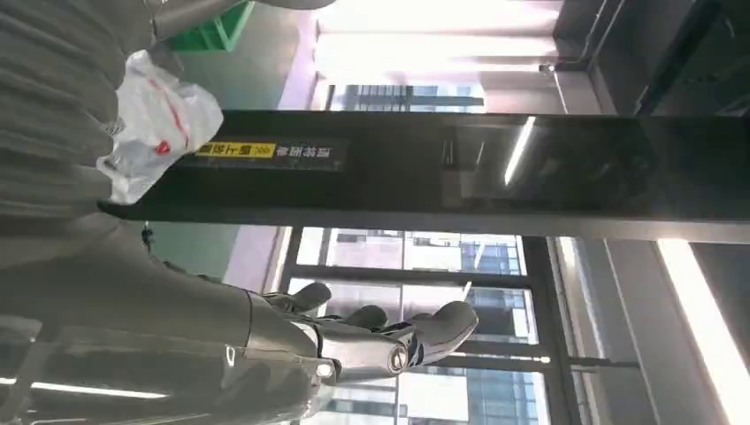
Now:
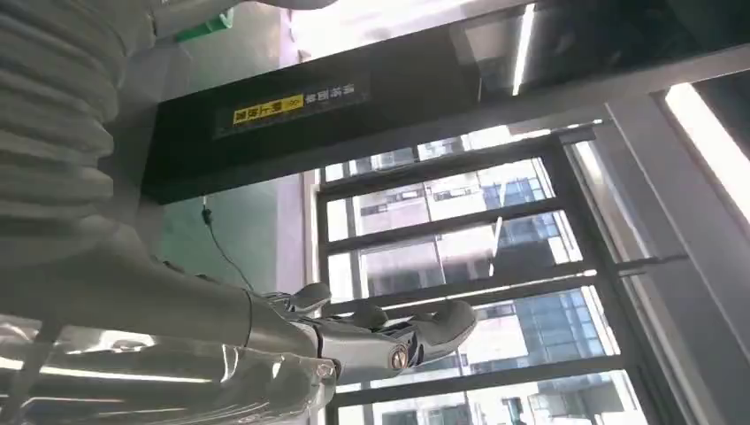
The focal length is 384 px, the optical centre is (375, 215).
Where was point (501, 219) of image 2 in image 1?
[470, 283]
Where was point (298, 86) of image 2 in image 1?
[274, 134]
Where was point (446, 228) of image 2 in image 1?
[415, 279]
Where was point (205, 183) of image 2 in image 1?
[147, 210]
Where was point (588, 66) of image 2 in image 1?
[568, 200]
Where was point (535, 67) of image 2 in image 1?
[515, 185]
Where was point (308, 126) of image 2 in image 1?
[271, 180]
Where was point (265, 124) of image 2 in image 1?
[228, 165]
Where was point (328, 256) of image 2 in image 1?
[291, 278]
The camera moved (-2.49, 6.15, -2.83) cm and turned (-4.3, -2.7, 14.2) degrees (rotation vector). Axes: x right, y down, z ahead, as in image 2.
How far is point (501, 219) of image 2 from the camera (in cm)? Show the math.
In image 1: (470, 283)
Lens distortion: small
Corrected for the turn = (470, 283) rotated by (4.3, 2.7, -14.2) degrees = (499, 227)
Shift in y = 227 - 219 = 8 px, too small to triangulate
Estimated depth ~ 292.4 cm
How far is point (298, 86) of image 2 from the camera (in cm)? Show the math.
In image 1: (274, 134)
Lens distortion: small
Corrected for the turn = (274, 134) rotated by (4.3, 2.7, -14.2) degrees = (271, 130)
Shift in y = 130 - 86 = 44 px
Pixels from centre = 130 - 215 = -85 px
Depth = (focal length * move down - pixels from centre * move ahead) / shift = (384 * 6.15 - (-85) * (-2.83)) / 44 = (2361.6 - 240.55) / 44 = 2121.05 / 44 = 48.2 cm
